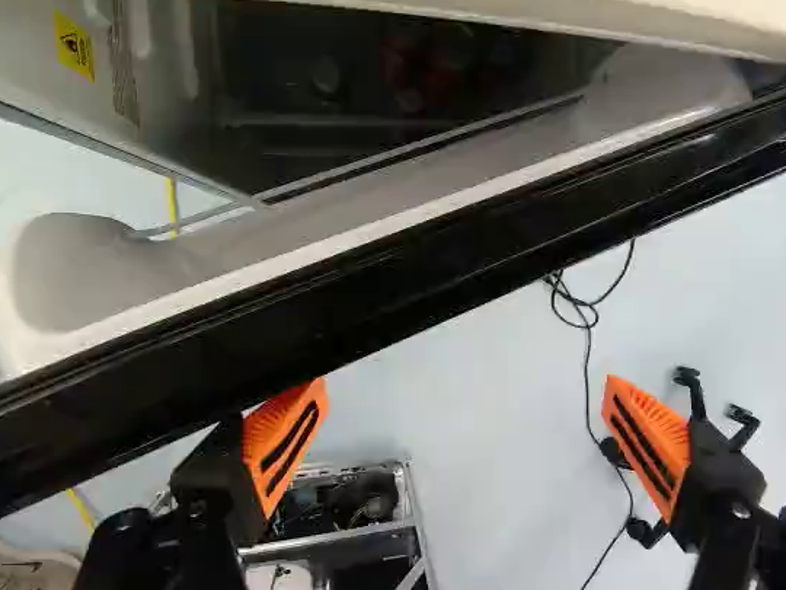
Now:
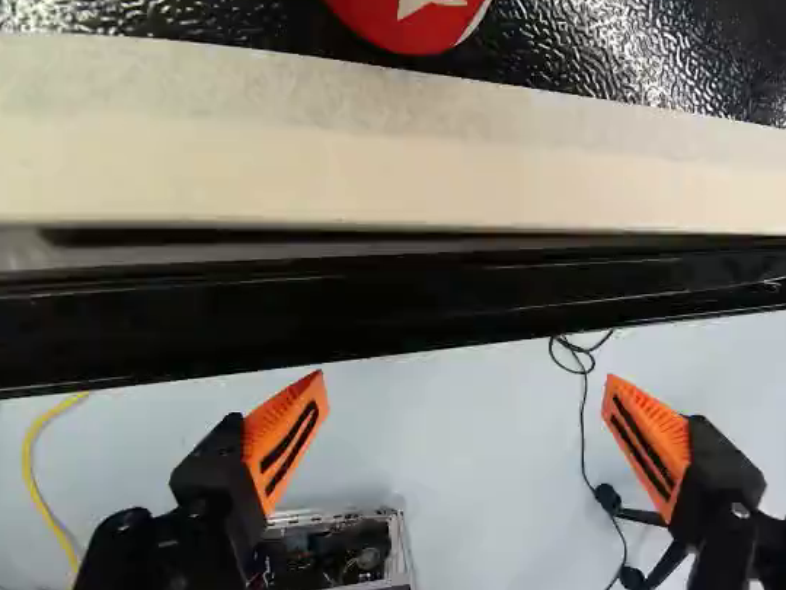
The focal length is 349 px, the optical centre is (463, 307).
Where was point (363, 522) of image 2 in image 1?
[370, 474]
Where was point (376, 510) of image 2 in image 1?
[382, 464]
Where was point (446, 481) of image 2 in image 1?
[451, 435]
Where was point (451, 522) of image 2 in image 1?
[458, 475]
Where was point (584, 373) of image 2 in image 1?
[588, 327]
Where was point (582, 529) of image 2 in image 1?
[589, 481]
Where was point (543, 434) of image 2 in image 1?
[547, 388]
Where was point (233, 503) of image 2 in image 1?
on the gripper
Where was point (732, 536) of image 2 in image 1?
on the gripper
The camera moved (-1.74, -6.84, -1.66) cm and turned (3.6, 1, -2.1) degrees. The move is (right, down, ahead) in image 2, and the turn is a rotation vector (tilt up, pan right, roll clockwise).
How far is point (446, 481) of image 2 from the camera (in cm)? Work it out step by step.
Same point in image 1: (451, 435)
Lens distortion: small
Without the rotation = (451, 435) rotated by (-3.6, -1, 2.1) degrees = (439, 460)
Disparity in y = 460 - 481 = -21 px
Pixels from centre = 460 - 307 = 153 px
Depth = (focal length × move down - pixels from centre × move ahead) / disparity = (349 × (-6.84) - 153 × (-1.66)) / (-21) = (-2387.16 - (-253.98)) / (-21) = -2133.18 / (-21) = 101.6 cm
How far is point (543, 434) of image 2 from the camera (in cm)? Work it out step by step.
Same point in image 1: (547, 388)
Lens distortion: small
Without the rotation = (547, 388) rotated by (-3.6, -1, 2.1) degrees = (538, 414)
Disparity in y = 414 - 434 = -20 px
Pixels from centre = 414 - 307 = 107 px
Depth = (focal length × move down - pixels from centre × move ahead) / disparity = (349 × (-6.84) - 107 × (-1.66)) / (-20) = (-2387.16 - (-177.62)) / (-20) = -2209.54 / (-20) = 110.5 cm
